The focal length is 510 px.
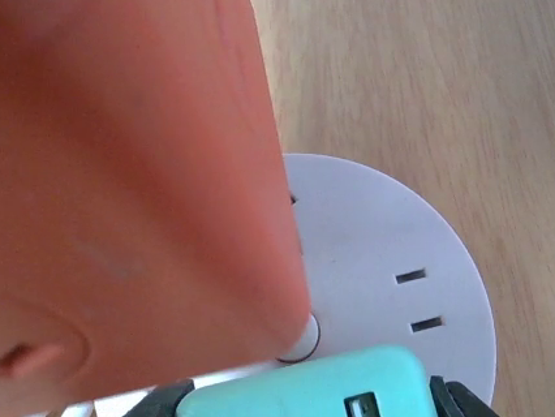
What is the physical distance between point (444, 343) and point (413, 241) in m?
0.03

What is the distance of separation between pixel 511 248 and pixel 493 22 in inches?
3.62

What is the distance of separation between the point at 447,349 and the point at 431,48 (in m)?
0.12

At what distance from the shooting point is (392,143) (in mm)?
177

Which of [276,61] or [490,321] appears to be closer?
[490,321]

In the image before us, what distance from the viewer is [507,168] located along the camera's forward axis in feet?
0.55

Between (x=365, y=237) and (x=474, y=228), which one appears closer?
(x=365, y=237)

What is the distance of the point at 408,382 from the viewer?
0.247 ft

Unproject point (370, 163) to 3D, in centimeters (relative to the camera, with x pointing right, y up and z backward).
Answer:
(3.2, 1.5, -17.5)

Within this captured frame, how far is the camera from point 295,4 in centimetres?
20.9

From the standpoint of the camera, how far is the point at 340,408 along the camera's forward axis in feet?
0.25

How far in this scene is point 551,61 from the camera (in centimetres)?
18.3

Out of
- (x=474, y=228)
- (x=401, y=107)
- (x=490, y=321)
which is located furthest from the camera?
(x=401, y=107)

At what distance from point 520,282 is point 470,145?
0.163ft

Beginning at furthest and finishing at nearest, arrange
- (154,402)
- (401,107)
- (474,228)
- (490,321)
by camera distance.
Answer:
(401,107), (474,228), (490,321), (154,402)

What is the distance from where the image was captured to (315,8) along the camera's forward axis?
8.15 inches

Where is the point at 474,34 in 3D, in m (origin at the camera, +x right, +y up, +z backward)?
(0.075, 0.066, -0.192)

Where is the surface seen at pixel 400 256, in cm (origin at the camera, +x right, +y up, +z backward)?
(3.1, -1.2, -12.7)

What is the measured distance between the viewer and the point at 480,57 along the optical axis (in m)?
0.19

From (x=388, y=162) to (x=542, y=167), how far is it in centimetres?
5.1

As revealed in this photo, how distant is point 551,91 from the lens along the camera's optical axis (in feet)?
0.58

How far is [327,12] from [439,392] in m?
0.16
